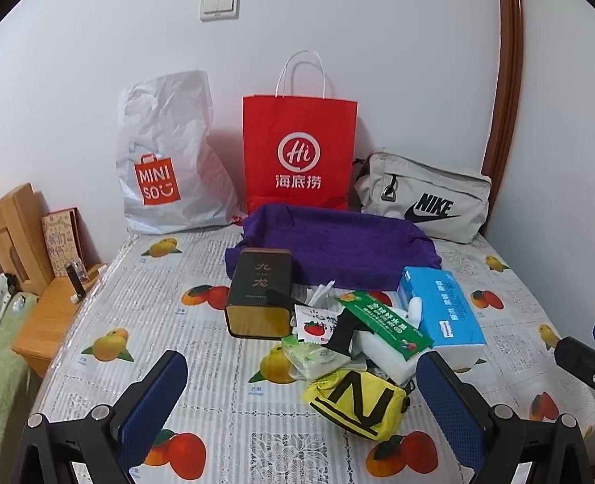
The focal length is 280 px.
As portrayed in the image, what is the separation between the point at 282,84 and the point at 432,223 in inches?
18.77

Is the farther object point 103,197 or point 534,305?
point 103,197

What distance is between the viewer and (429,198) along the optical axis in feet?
1.86

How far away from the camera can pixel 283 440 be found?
222 mm

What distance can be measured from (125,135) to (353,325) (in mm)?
491

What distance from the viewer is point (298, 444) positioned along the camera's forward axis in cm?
21.9

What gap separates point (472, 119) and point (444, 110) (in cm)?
10.8

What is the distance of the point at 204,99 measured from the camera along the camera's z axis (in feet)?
1.41

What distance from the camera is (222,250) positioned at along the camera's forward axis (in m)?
0.51

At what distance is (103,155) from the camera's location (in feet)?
1.93

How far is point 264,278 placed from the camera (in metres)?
0.35

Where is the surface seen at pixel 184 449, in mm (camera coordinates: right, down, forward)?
(-118, 204, 200)

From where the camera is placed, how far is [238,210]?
24.40 inches

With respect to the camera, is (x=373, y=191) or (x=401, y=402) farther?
(x=373, y=191)

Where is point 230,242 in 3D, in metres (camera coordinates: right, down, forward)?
(-0.132, -0.001, 0.530)

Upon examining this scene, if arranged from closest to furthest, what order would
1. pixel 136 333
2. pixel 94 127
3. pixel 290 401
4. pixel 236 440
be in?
pixel 236 440 → pixel 290 401 → pixel 136 333 → pixel 94 127

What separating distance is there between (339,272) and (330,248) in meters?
0.11
